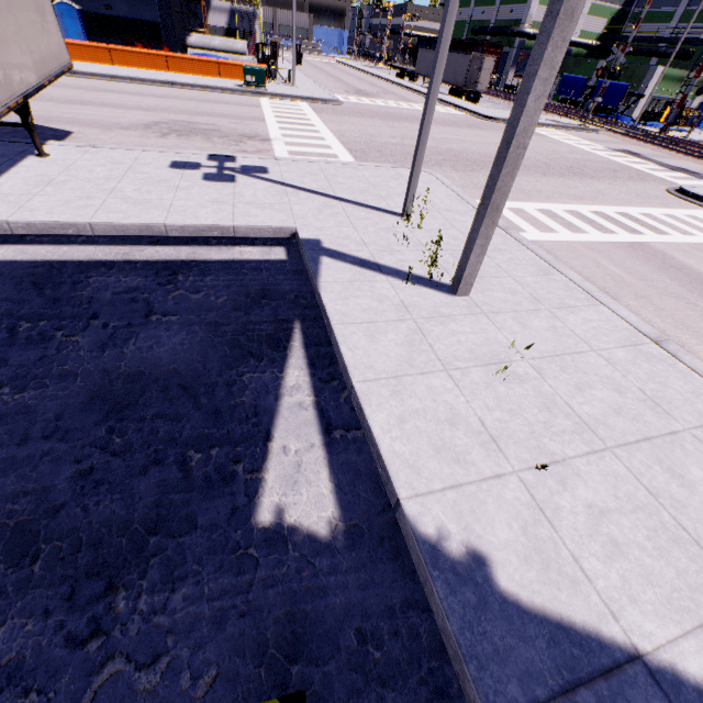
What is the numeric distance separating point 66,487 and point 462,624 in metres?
4.01

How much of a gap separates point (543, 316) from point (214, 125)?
15.3 m

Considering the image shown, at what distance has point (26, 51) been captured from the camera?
7941 mm

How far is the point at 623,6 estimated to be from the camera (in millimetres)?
48500

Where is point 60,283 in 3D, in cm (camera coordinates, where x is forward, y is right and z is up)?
(589, -487, 113)

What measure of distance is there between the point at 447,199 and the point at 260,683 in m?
10.5

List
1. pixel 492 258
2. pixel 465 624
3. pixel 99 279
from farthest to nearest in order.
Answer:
pixel 492 258, pixel 99 279, pixel 465 624

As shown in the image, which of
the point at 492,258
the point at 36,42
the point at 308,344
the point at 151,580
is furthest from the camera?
the point at 36,42

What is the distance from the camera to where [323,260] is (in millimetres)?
6320

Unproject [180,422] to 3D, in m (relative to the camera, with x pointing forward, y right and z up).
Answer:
(4.39, -2.14, -0.89)

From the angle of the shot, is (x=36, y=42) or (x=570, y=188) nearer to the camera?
(x=36, y=42)

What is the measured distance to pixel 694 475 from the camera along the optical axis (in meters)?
3.72

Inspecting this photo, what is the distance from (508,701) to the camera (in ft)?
7.31

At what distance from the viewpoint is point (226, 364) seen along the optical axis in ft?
16.9

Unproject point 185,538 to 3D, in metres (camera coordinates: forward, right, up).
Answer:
(3.51, -1.66, -1.87)

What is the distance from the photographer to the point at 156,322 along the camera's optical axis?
555cm

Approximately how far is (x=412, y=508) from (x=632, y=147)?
32710 millimetres

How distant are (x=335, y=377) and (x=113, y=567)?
127 inches

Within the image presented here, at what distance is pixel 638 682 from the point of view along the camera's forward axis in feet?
7.79

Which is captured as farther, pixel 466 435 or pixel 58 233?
pixel 58 233

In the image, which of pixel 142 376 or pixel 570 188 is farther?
pixel 570 188

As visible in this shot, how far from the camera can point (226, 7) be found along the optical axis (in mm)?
44688

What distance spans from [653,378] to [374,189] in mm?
7808
